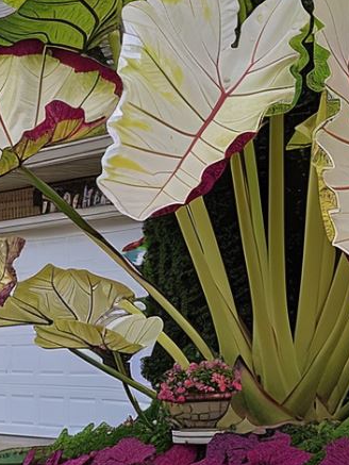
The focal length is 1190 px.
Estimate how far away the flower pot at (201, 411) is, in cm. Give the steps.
Edges: (163, 406), (231, 400)
True span: about 30.9 cm
Span in the image = sqrt((231 - 163)^2 + (406 - 400)^2) = 68 px
Depth = focal length * true span / span in the image = 1190 * 30.9 / 68 = 540.8 cm
